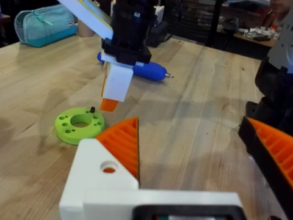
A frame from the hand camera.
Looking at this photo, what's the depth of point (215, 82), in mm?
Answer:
673 mm or so.
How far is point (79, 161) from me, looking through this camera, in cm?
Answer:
Point (79, 161) sits about 11 cm away.
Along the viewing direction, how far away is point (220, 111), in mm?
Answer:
Depth: 542 mm.
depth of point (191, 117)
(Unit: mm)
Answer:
About 502 mm.
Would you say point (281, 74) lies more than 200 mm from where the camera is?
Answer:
Yes.
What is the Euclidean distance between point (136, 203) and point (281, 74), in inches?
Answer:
Around 15 in, point to point.
